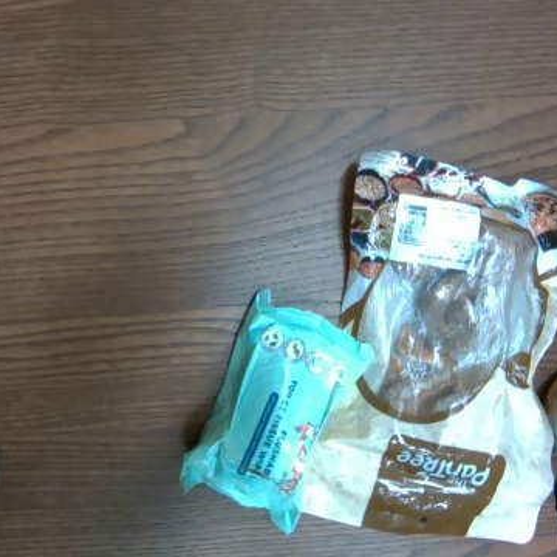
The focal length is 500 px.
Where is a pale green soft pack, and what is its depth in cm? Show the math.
Position in the image: (297, 362)
Edge pixels: (235, 498), (318, 316)
Apparent size = sqrt((318 - 235)^2 + (498 - 316)^2) = 200 px
True size ≈ 11.6 cm
Distance from the camera = focal length * true size / apparent size = 500 * 11.6 / 200 = 29.0 cm
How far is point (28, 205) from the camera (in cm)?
31.8
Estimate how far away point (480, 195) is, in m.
0.299
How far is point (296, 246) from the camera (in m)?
0.322
